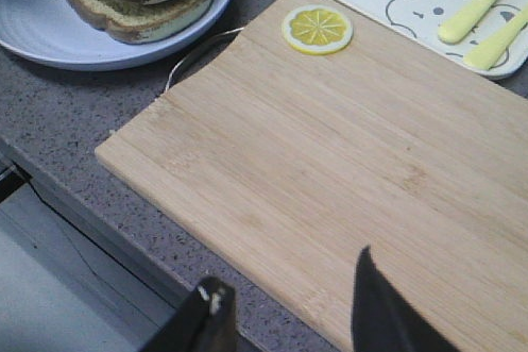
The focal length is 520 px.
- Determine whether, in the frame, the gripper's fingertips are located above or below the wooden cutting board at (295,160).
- In the frame, the gripper's fingertips are below the wooden cutting board at (295,160).
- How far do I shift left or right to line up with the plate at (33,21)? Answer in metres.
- It comes to 0.217 m left.
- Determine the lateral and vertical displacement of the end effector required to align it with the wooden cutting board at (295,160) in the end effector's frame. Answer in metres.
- The in-plane displacement from the gripper axis to the wooden cutting board at (295,160) amounts to 0.005 m right and 0.051 m down.
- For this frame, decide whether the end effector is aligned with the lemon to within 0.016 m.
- no
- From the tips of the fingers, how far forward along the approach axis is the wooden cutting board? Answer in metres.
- 0.244 m ahead.
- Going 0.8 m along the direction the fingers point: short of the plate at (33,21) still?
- no
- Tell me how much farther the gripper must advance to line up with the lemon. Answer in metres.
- 0.347 m from the fingertips.
